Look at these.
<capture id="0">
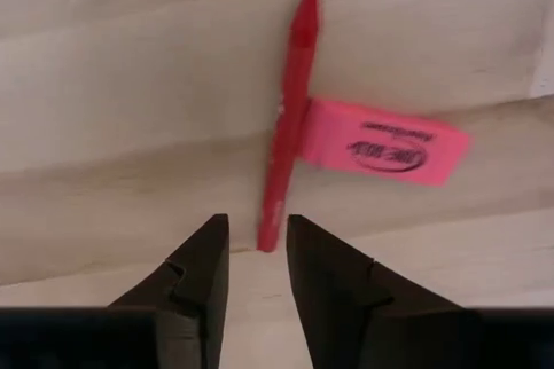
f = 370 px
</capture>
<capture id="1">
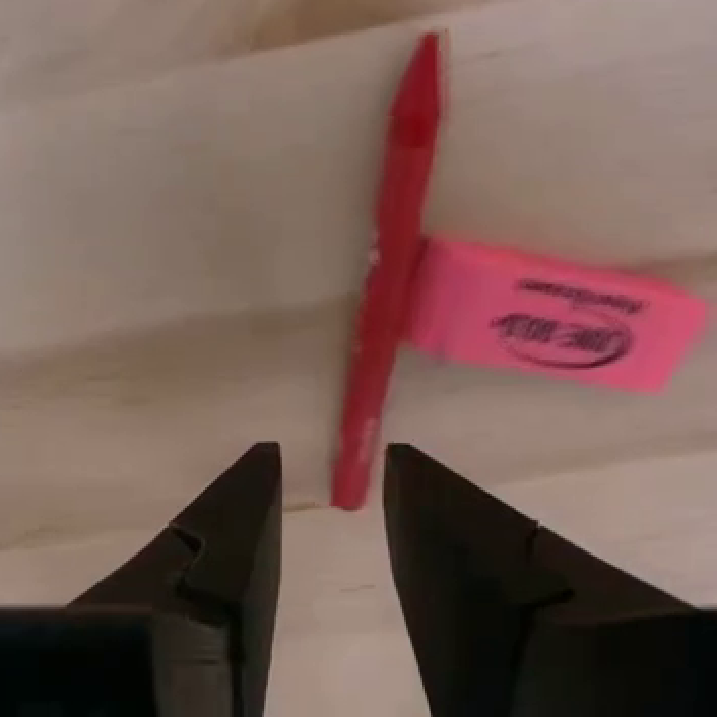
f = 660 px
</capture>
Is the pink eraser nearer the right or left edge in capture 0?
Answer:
Right
